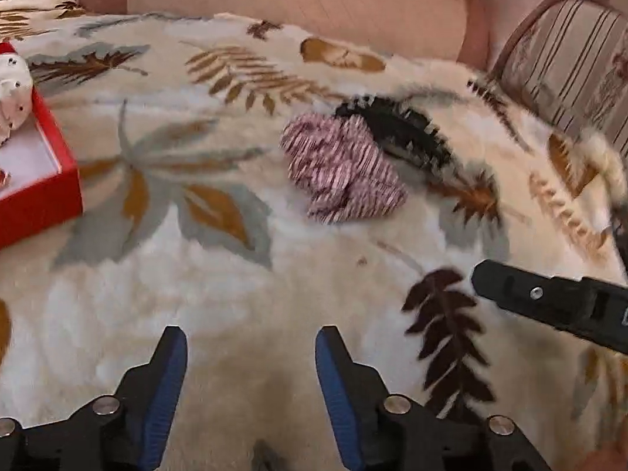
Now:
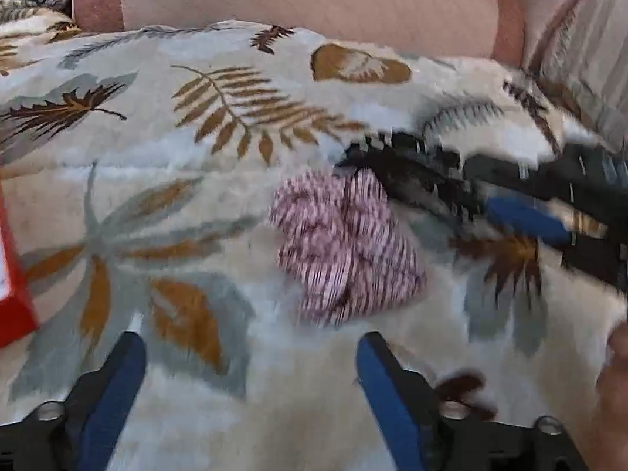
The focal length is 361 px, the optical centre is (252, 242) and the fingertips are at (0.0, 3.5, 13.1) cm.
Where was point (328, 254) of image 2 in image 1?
[332, 164]
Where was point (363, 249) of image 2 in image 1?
[357, 167]
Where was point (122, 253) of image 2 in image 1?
[156, 165]
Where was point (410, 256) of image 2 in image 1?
[394, 176]
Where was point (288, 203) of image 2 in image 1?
[296, 132]
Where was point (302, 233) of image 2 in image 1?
[310, 151]
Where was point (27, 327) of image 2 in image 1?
[72, 210]
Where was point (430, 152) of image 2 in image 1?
[405, 114]
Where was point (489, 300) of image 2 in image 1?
[458, 225]
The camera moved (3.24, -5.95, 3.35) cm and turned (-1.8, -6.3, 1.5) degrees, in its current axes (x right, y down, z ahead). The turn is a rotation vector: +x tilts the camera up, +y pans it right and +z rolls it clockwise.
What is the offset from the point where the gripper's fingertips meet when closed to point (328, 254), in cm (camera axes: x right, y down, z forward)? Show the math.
In image 1: (332, 164)
Lens distortion: small
Corrected for the turn = (332, 164) rotated by (1.8, 6.3, -1.5) degrees = (373, 147)
Disparity in y = 147 − 254 = -107 px
Pixels from centre = 147 − 242 = -95 px
Depth = (focal length × move down − pixels from centre × move ahead) ÷ disparity = (361 × (-5.95) − (-95) × 3.35) ÷ (-107) = (-2147.95 − (-318.25)) ÷ (-107) = -1829.7 ÷ (-107) = 17.1 cm
Right of the camera = (x − centre x) × depth ÷ focal length = (328 − 252) × 17.1 ÷ 361 = 3.6 cm
Down from the camera = (y − centre y) × depth ÷ focal length = (254 − 242) × 17.1 ÷ 361 = 0.6 cm
From the fingertips = (right, down, depth) − fingertips = (3.6, 0.6, 17.1) − (0.0, 3.5, 13.1) = (3.6, -2.9, 4.0) cm
Between the fingers? no
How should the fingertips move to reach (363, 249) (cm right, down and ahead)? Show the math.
In image 1: (357, 167)
Lens distortion: small
Corrected for the turn = (357, 167) rotated by (1.8, 6.3, -1.5) degrees = (400, 148)
Disparity in y = 148 − 249 = -101 px
Pixels from centre = 148 − 242 = -94 px
Depth = (focal length × move down − pixels from centre × move ahead) ÷ disparity = (361 × (-5.95) − (-94) × 3.35) ÷ (-101) = (-2147.95 − (-314.9)) ÷ (-101) = -1833.05 ÷ (-101) = 18.1 cm
Right of the camera = (x − centre x) × depth ÷ focal length = (363 − 252) × 18.1 ÷ 361 = 5.6 cm
Down from the camera = (y − centre y) × depth ÷ focal length = (249 − 242) × 18.1 ÷ 361 = 0.4 cm
From the fingertips = (right, down, depth) − fingertips = (5.6, 0.4, 18.1) − (0.0, 3.5, 13.1) = (5.6, -3.1, 5.0) cm
Between the fingers? no
